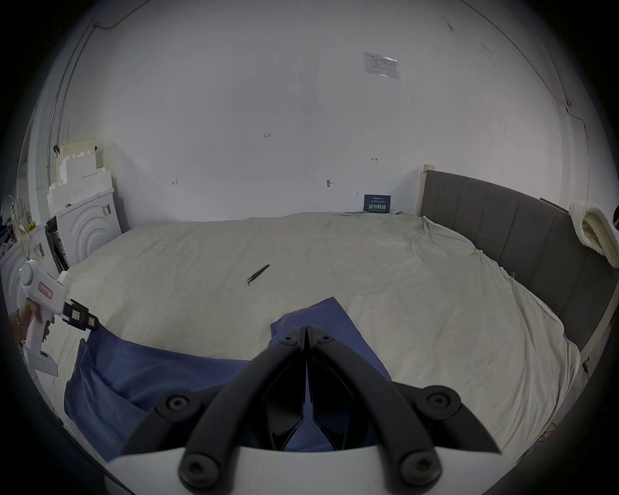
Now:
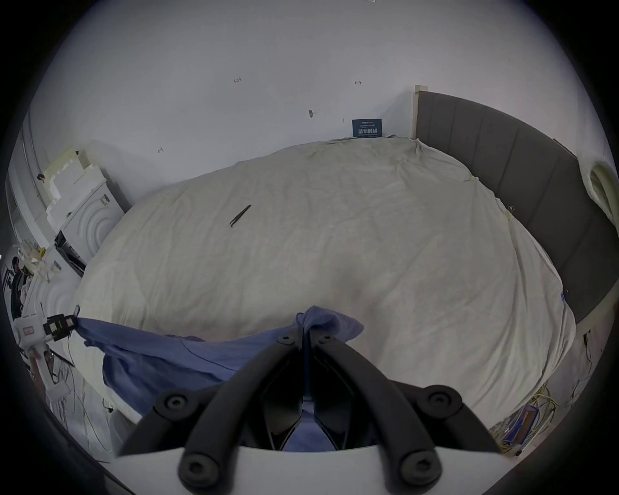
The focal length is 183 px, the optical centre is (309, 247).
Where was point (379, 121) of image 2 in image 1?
[388, 198]
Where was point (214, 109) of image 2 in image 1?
[239, 158]
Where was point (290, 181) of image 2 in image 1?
[309, 247]
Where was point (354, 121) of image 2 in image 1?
[366, 196]
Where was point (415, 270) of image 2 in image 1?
[443, 340]
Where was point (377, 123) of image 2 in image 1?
[386, 200]
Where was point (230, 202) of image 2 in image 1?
[244, 257]
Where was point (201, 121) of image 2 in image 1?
[223, 167]
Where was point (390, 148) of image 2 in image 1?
[400, 225]
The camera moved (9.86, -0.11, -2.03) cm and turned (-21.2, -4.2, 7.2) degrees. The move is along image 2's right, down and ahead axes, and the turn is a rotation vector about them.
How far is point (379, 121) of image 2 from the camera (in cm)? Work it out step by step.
Same point in image 1: (388, 198)
Lens distortion: too large to triangulate
Depth ≈ 83.3 cm
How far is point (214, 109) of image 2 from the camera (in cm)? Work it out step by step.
Same point in image 1: (239, 158)
Lens distortion: too large to triangulate
Depth ≈ 72.6 cm
